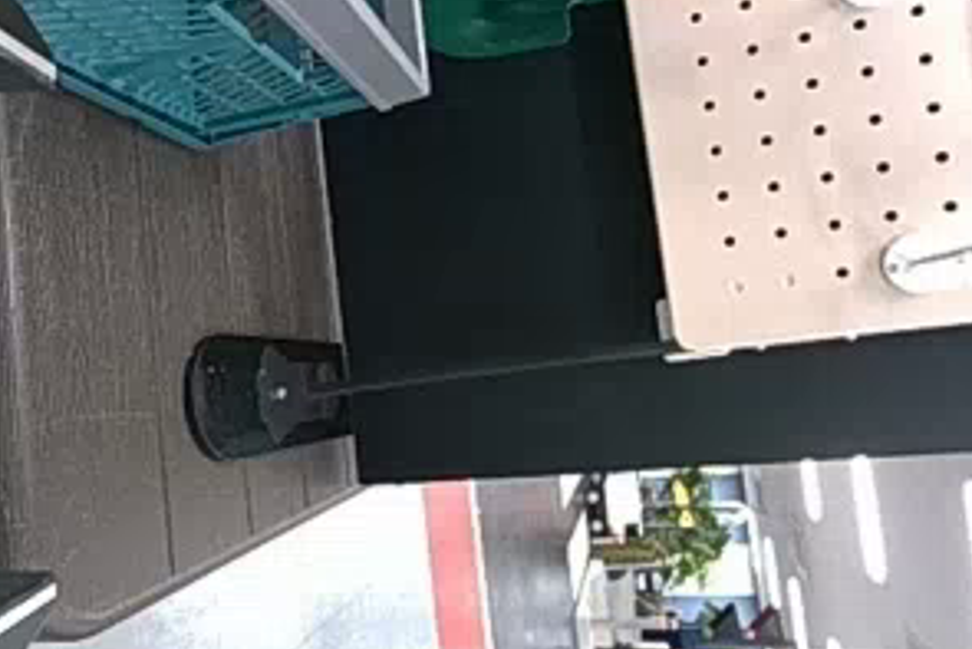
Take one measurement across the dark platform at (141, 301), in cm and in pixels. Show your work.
True span ≈ 25.4 cm
Endpoints: (133, 133), (157, 597)
Span in pixels = √((157 - 133)² + (597 - 133)²) = 465 px
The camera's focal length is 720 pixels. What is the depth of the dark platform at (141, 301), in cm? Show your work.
Distance from the camera = focal length · true span / span in pixels = 720 · 25.4 / 465 = 39.3 cm
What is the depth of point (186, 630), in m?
1.132
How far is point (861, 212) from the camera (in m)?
0.421
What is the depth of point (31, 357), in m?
0.320
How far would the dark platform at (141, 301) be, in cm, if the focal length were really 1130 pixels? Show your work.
Distance from the camera = focal length · true span / span in pixels = 1130 · 25.4 / 465 = 61.7 cm
